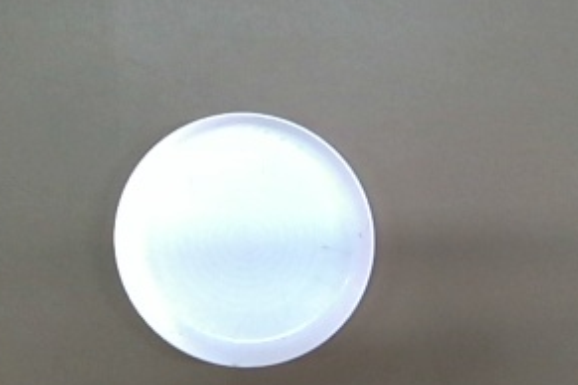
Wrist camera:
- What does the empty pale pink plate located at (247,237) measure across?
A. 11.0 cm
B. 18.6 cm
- B. 18.6 cm
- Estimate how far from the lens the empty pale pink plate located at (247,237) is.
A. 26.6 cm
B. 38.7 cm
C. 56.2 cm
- C. 56.2 cm
